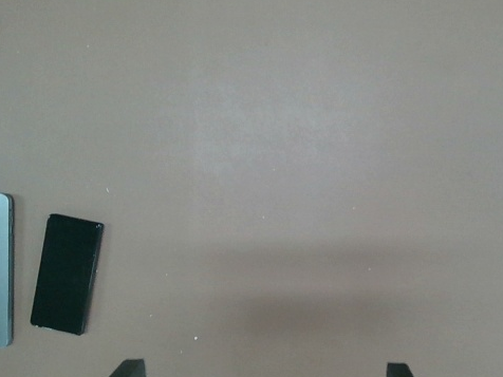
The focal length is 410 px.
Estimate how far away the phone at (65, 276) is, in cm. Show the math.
Real size ~ 15.8 cm
Edges: (57, 330), (76, 217)
Size in the image = sqrt((76 - 57)**2 + (330 - 217)**2) = 115 px
Distance = focal length * real size / size in the image = 410 * 15.8 / 115 = 56.3 cm
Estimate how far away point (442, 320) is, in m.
0.568
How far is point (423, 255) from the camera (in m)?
0.557
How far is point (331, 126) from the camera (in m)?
0.537
